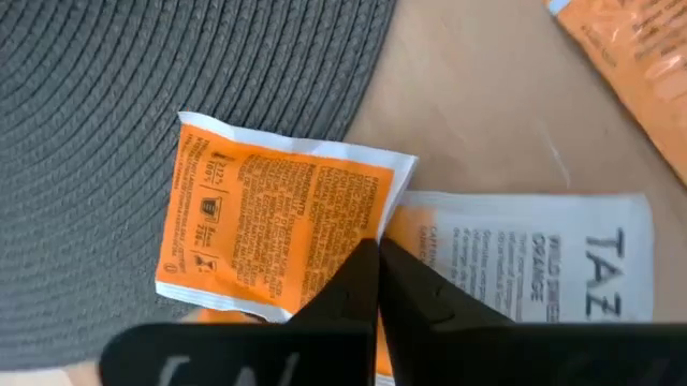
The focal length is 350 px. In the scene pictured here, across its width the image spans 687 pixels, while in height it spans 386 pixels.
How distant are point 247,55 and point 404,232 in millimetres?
76

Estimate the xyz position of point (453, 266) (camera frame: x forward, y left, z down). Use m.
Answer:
(0.106, -0.033, 0.021)

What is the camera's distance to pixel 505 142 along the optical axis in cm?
10.4

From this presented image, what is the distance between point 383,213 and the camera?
0.339 ft

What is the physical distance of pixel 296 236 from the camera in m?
0.107

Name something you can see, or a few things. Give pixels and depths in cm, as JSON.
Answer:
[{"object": "white sachet", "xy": [537, 263], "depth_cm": 10.2}, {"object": "orange tea sachet", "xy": [268, 219], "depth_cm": 10.8}]

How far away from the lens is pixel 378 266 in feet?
0.278

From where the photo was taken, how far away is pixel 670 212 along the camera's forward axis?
9.9cm

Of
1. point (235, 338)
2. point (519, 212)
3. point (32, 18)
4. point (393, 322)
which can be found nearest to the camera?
point (235, 338)

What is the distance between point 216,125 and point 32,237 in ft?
0.304

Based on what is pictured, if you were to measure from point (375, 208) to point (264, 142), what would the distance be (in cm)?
4.1

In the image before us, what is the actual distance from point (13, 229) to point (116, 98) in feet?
0.236

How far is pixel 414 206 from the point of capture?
0.109 metres

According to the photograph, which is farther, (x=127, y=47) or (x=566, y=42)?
(x=127, y=47)

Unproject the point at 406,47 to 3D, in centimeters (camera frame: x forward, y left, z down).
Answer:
(10.6, -1.8, -4.5)

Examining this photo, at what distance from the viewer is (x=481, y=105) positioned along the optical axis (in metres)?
0.104

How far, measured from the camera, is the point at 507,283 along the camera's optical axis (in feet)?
0.339
